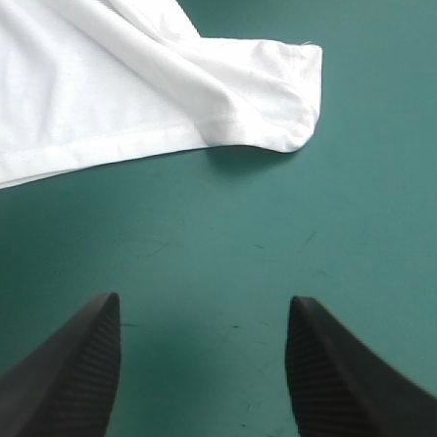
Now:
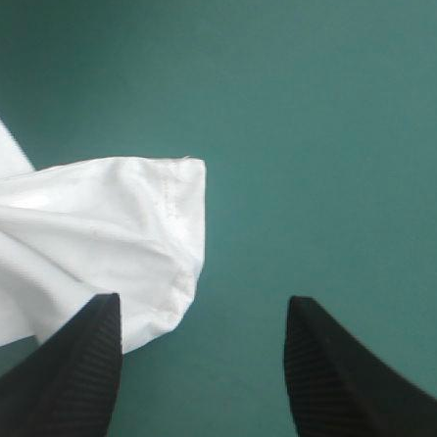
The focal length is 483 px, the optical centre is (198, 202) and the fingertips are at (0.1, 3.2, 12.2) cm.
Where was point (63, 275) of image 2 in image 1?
[233, 93]
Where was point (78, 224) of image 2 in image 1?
[241, 67]
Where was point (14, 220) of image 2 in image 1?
[201, 59]
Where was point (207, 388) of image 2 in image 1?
[321, 194]
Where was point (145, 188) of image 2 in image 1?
[280, 61]
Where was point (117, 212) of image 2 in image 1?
[264, 67]
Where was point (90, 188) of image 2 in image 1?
[245, 53]
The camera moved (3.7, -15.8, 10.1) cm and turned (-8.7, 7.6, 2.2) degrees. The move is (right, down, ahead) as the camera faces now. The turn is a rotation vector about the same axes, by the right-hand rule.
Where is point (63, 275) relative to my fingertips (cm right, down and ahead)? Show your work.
Match in image 1: (233, 93)
Lens distortion: small
Corrected for the turn = (233, 93) rotated by (8.7, -7.6, -2.2) degrees = (163, 12)
Parallax in y = 12 - 275 = -263 px
Pixels from centre = 12 - 202 = -190 px
Depth = (focal length * move down - pixels from centre * move ahead) / parallax = (483 * (-15.8) - (-190) * 10.1) / (-263) = (-7631.4 - (-1919)) / (-263) = -5712.4 / (-263) = 21.7 cm
Right of the camera = (x - centre x) * depth / focal length = (63 - 198) * 21.7 / 483 = -6.1 cm
Down from the camera = (y - centre y) * depth / focal length = (275 - 202) * 21.7 / 483 = 3.3 cm
From the fingertips = (right, down, depth) - fingertips = (-6.1, 3.3, 21.7) - (0.1, 3.2, 12.2) = (-6.2, 0.1, 9.5) cm
If I closed now, would that point be between the fingertips? no
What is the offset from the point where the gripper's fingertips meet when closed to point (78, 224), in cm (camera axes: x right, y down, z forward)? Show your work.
Match in image 1: (241, 67)
Lens distortion: small
Corrected for the turn = (241, 67) rotated by (8.7, -7.6, -2.2) degrees = (170, -16)
Parallax in y = -16 - 224 = -240 px
Pixels from centre = -16 - 202 = -218 px
Depth = (focal length * move down - pixels from centre * move ahead) / parallax = (483 * (-15.8) - (-218) * 10.1) / (-240) = (-7631.4 - (-2201.8)) / (-240) = -5429.6 / (-240) = 22.6 cm
Right of the camera = (x - centre x) * depth / focal length = (78 - 198) * 22.6 / 483 = -5.6 cm
Down from the camera = (y - centre y) * depth / focal length = (224 - 202) * 22.6 / 483 = 1.0 cm
From the fingertips = (right, down, depth) - fingertips = (-5.6, 1.0, 22.6) - (0.1, 3.2, 12.2) = (-5.7, -2.2, 10.4) cm
If I closed now, would that point be between the fingertips? no
